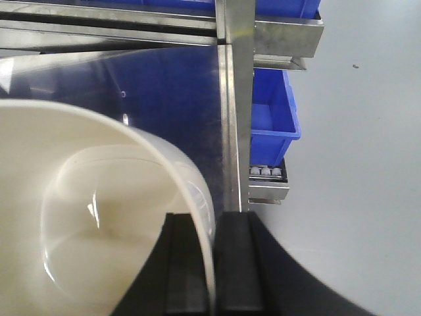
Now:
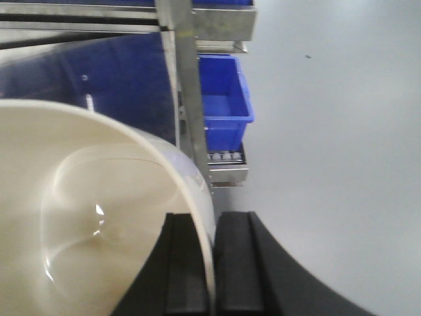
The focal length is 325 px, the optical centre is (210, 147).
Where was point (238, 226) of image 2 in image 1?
on the gripper
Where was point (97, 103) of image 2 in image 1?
[130, 122]
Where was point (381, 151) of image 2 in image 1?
out of view
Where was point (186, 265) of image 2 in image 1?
on the gripper
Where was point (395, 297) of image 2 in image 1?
out of view
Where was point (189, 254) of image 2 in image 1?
on the gripper
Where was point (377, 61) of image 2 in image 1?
out of view
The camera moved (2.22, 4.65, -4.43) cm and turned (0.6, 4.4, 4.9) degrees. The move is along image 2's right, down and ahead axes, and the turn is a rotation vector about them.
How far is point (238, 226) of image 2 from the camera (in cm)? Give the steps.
Match in image 1: it moves with the camera, so can't triangulate
Depth ≈ 10.1 cm
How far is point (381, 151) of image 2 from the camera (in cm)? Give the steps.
Match in image 1: out of view, so can't triangulate
Depth ≈ 143.4 cm
